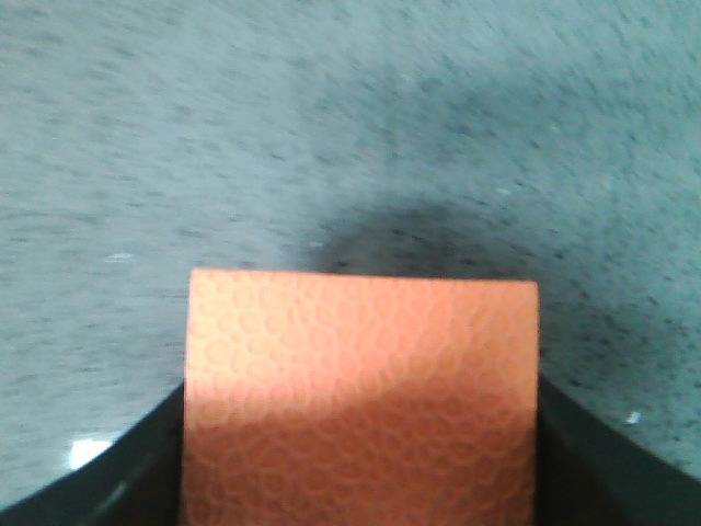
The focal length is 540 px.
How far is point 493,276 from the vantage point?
183mm

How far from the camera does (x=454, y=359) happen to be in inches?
3.35

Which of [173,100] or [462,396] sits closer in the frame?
[462,396]

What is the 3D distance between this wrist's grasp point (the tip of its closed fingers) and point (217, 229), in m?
0.09

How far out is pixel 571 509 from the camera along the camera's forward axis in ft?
0.20

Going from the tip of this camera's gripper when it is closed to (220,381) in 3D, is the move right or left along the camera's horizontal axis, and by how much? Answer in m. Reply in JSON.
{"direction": "left", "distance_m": 0.022}

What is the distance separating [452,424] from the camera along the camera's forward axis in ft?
0.28

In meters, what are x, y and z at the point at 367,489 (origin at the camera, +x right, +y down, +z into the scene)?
(0.003, 0.036, 0.081)

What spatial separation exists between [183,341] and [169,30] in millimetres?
109

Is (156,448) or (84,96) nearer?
(156,448)

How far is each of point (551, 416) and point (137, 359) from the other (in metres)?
0.14

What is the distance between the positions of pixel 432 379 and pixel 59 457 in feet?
0.49

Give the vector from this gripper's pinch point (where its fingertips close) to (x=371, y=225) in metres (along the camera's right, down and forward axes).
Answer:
(0.006, -0.041, 0.069)

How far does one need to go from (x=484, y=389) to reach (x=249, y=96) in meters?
0.14

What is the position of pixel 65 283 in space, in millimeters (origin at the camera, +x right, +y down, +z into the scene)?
(-95, 11, 184)

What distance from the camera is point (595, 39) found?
0.625 feet

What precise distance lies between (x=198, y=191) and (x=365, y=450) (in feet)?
0.42

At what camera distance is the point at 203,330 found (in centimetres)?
8.5

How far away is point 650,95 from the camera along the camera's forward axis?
0.19 metres

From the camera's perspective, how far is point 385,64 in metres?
0.19

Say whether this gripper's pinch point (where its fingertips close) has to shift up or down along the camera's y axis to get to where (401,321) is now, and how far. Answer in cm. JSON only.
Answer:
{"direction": "up", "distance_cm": 2.1}

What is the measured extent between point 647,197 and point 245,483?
170 mm

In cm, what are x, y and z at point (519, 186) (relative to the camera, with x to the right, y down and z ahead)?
(5.9, -2.2, 18.6)

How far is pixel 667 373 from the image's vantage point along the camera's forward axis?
7.06 inches

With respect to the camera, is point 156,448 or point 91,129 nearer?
point 156,448
